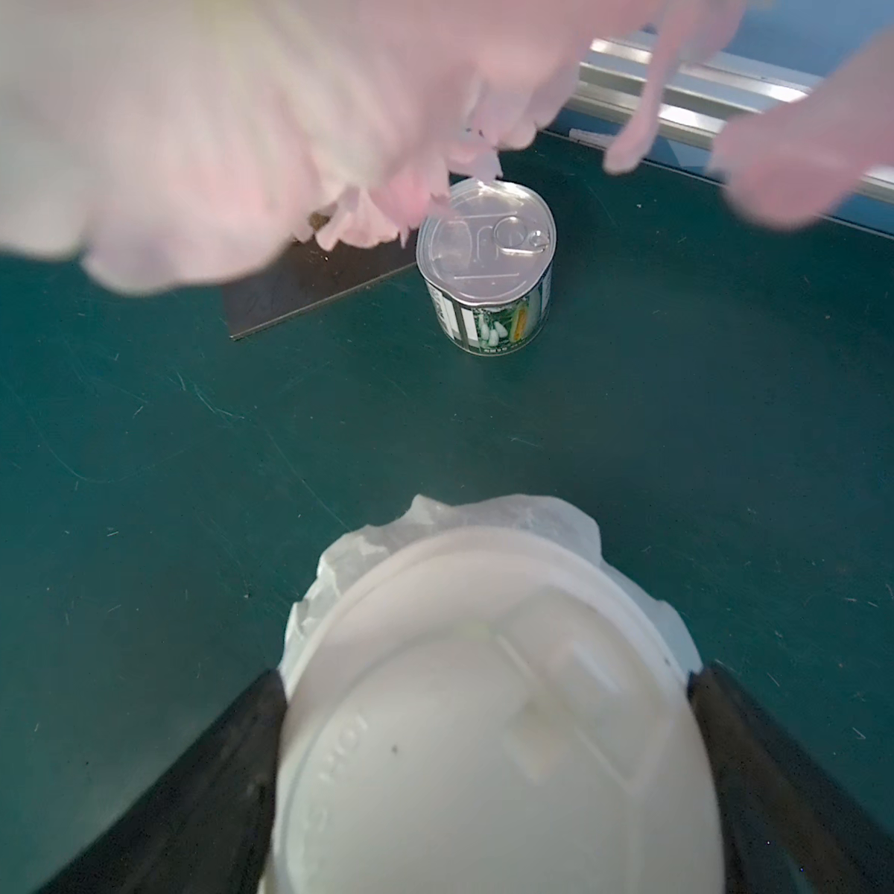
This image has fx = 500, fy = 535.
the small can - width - 73 mm.
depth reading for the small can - 279 mm.
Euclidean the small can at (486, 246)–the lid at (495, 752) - 244 mm.
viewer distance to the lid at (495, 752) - 82 mm.
